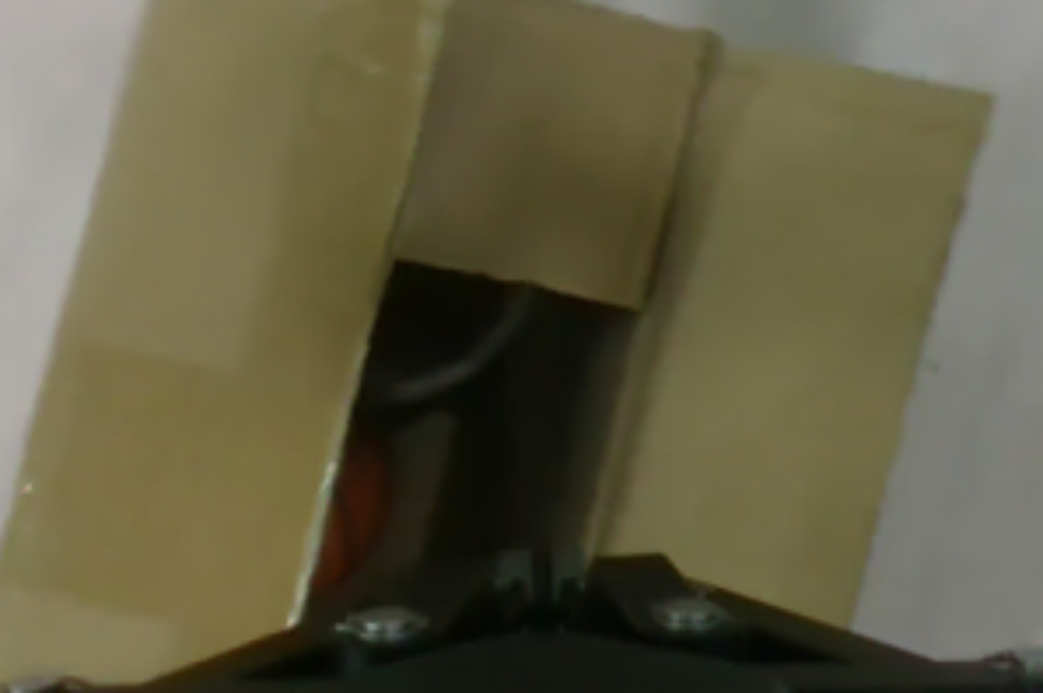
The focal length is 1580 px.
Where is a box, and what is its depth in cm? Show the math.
Location: (428, 145)
Edge pixels: (73, 285), (881, 501)
Span in pixels = sqrt((881 - 73)**2 + (501 - 285)**2) = 836 px
True span ~ 15.1 cm
Distance = focal length * true span / span in pixels = 1580 * 15.1 / 836 = 28.5 cm
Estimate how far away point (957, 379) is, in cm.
47.7
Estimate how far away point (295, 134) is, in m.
0.279
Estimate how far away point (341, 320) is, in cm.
27.5
